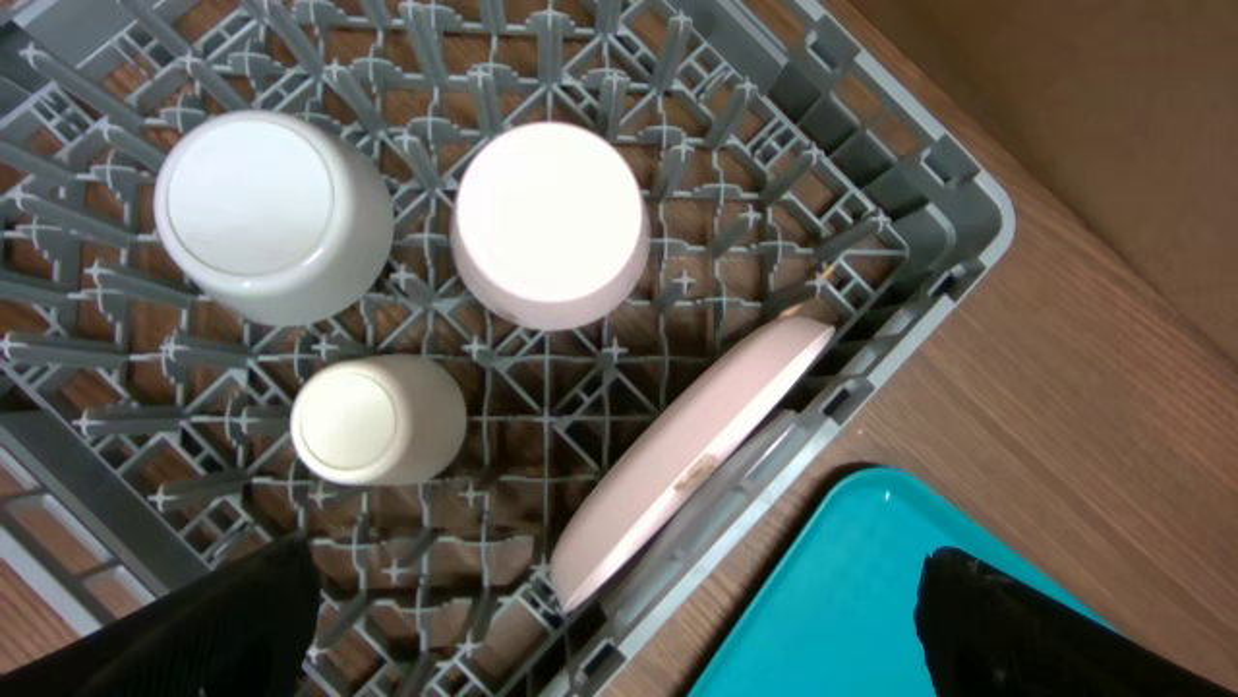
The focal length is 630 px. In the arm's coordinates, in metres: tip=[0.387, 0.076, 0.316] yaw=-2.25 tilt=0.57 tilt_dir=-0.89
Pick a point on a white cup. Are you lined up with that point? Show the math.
White cup: pixel (273, 200)
Where the gripper would land: (555, 450)
Error right in the image ≈ -0.146 m
Error up in the image ≈ 0.129 m
Image right, in the arm's axes = (cos(yaw), sin(yaw)) = (cos(-2.25), sin(-2.25)) = (-0.628, -0.778)
Image up, in the arm's axes = (-sin(yaw), cos(yaw)) = (0.778, -0.628)
Move = error right × image right + error up × image up = -0.146 × (-0.628, -0.778) + 0.129 × (0.778, -0.628) = (0.192, 0.033) m
New position = tip + move = (0.387, 0.076) + (0.192, 0.033) = (0.579, 0.109) m
Length of the move = √(0.192² + 0.033²) = 0.195 m
Lined up (within 0.02 m)? 0.195 ≥ 0.02, so no
